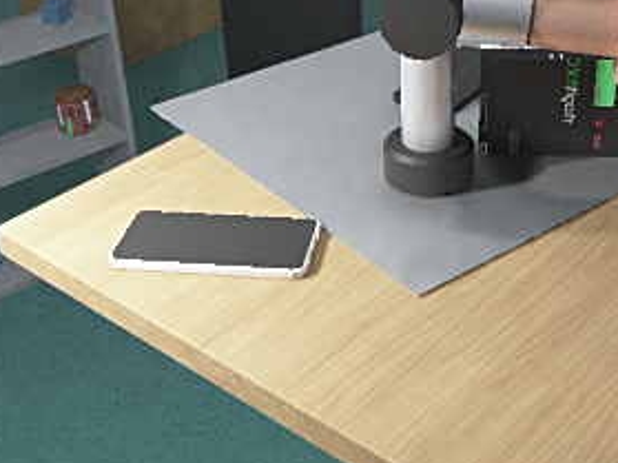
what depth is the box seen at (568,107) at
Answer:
854 millimetres
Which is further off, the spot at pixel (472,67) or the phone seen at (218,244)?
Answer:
the spot at pixel (472,67)
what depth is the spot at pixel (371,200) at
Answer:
837 millimetres
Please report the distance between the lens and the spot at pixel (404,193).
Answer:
843 millimetres
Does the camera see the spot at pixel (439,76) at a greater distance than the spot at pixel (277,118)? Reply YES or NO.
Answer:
NO
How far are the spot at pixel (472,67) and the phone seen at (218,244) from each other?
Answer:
383 millimetres
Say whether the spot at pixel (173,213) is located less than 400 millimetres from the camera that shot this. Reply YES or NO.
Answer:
NO
